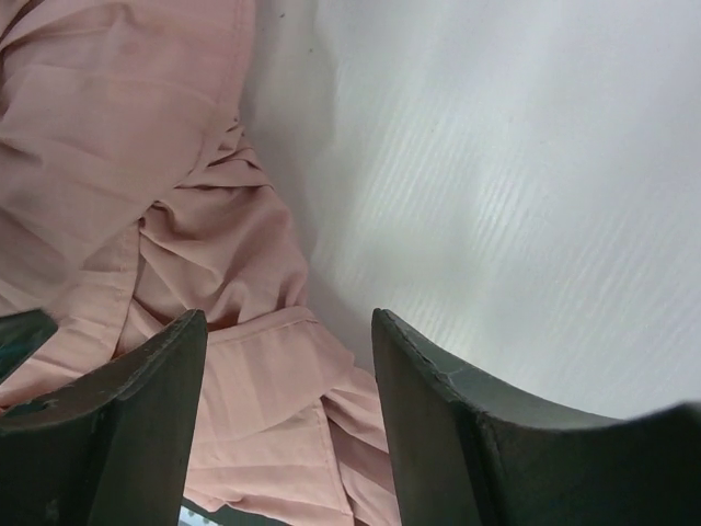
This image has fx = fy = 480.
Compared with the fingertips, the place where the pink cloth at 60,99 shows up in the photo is higher.
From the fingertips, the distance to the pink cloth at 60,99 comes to 0.11 metres.
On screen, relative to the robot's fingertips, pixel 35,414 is lower.
